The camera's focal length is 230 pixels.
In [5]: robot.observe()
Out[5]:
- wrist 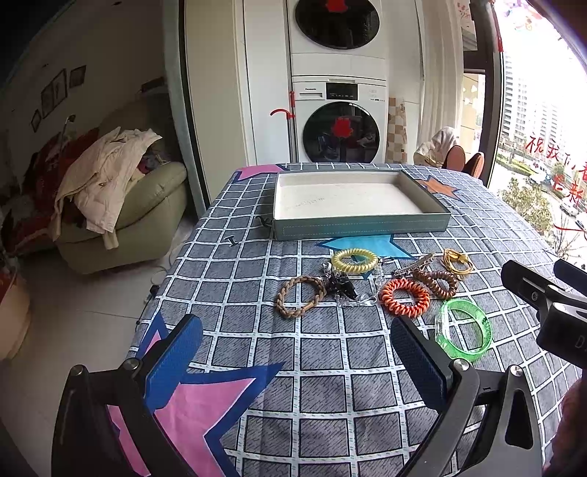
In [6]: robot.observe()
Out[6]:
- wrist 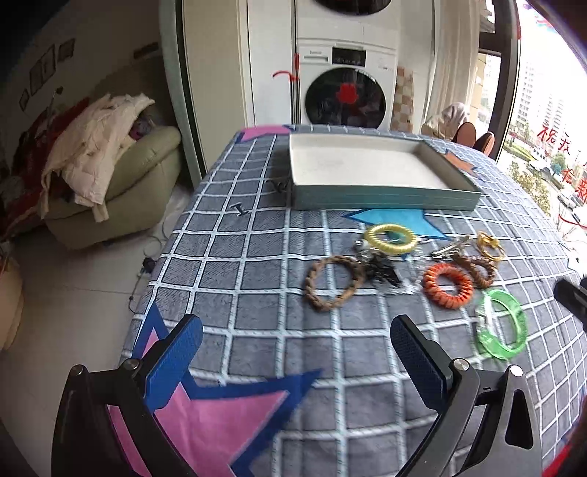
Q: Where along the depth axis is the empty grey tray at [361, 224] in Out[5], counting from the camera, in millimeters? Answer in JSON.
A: {"value_mm": 310}
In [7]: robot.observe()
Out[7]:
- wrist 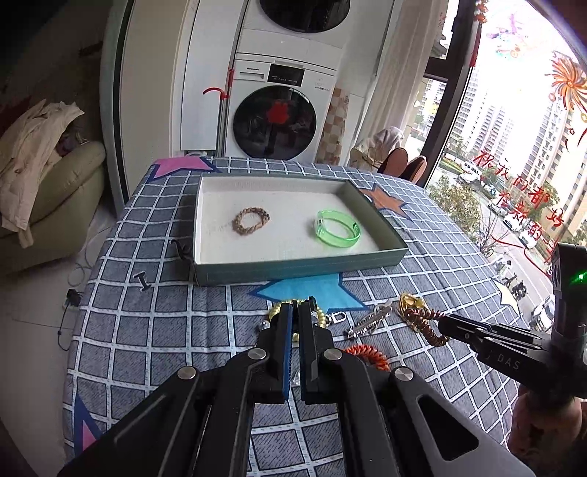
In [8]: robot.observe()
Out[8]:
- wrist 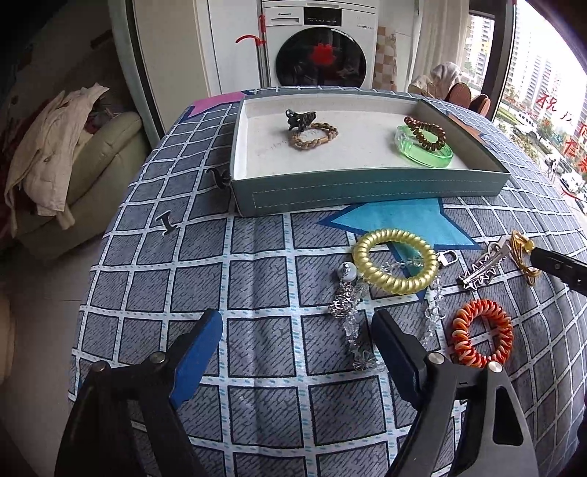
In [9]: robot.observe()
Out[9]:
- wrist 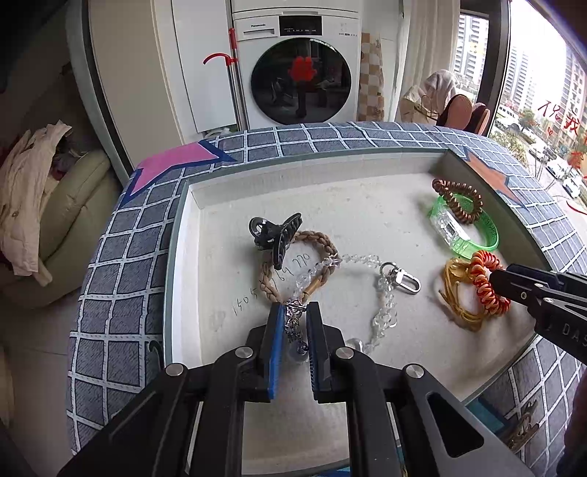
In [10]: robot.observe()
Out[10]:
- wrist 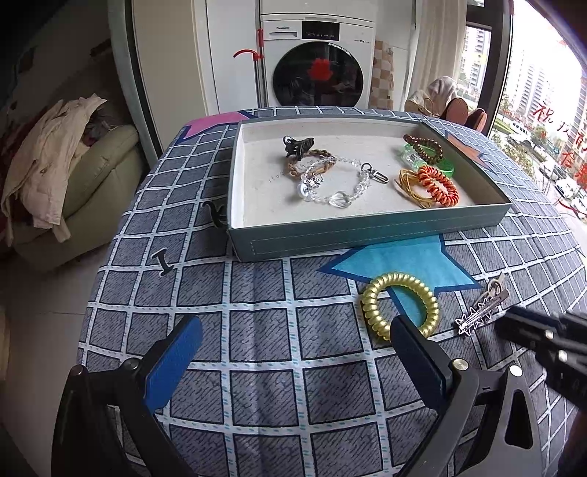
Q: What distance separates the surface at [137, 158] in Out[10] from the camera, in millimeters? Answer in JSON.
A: {"value_mm": 826}
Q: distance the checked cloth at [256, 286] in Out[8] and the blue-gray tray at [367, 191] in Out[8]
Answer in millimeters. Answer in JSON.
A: {"value_mm": 104}
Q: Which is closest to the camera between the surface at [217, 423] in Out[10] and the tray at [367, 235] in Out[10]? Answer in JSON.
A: {"value": "surface at [217, 423] in Out[10]"}
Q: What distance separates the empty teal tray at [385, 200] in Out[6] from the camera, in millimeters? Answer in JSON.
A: {"value_mm": 259}
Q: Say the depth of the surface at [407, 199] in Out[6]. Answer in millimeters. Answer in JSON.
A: {"value_mm": 258}
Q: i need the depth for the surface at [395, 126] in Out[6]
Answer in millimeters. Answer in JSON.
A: {"value_mm": 1236}
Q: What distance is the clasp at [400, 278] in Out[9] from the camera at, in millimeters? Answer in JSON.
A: {"value_mm": 139}
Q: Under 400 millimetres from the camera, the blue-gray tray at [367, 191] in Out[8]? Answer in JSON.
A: {"value": true}
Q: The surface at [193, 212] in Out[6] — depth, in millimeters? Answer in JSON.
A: {"value_mm": 274}
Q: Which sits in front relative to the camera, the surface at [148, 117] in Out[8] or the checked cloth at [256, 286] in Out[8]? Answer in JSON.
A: {"value": "checked cloth at [256, 286] in Out[8]"}
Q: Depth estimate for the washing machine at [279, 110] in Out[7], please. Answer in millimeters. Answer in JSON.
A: {"value_mm": 1099}
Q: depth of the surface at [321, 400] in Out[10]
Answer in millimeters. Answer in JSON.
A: {"value_mm": 104}
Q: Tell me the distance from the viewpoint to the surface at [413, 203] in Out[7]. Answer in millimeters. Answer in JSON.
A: {"value_mm": 534}
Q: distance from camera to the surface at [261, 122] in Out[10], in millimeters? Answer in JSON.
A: {"value_mm": 265}
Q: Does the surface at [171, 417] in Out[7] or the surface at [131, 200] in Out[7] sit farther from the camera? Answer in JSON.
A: {"value": "surface at [131, 200] in Out[7]"}
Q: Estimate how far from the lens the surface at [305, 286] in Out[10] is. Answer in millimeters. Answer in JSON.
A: {"value_mm": 149}
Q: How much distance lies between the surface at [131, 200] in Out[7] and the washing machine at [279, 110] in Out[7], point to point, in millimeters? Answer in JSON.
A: {"value_mm": 1073}
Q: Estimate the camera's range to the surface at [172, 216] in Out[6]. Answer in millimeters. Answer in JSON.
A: {"value_mm": 1153}
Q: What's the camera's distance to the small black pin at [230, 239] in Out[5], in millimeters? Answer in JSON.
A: {"value_mm": 343}
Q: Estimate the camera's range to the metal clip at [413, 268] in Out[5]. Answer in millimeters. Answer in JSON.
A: {"value_mm": 256}
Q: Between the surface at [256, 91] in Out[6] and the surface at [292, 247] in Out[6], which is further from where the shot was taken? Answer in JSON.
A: {"value": "surface at [256, 91] in Out[6]"}
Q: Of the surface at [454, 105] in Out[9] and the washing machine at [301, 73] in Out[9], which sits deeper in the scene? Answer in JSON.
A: {"value": "washing machine at [301, 73] in Out[9]"}
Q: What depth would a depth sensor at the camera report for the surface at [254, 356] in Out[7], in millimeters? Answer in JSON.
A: {"value_mm": 75}
